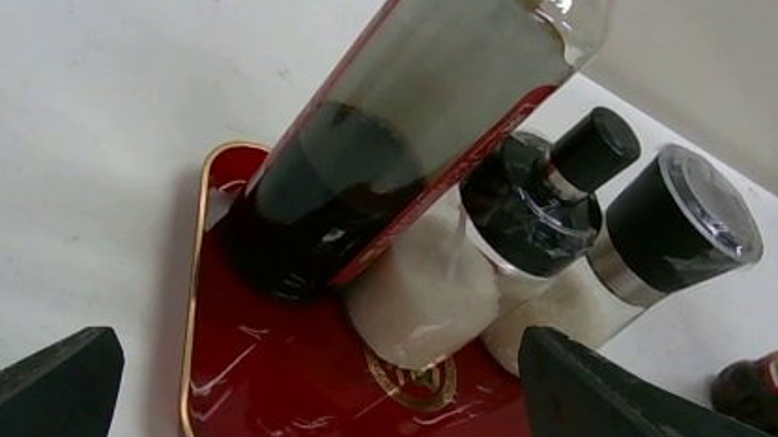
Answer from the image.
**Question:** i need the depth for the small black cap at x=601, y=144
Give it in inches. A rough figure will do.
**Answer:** about 10 in

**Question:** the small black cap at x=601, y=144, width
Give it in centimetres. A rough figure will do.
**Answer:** about 3 cm

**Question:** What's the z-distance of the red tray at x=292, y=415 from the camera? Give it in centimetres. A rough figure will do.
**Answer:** about 30 cm

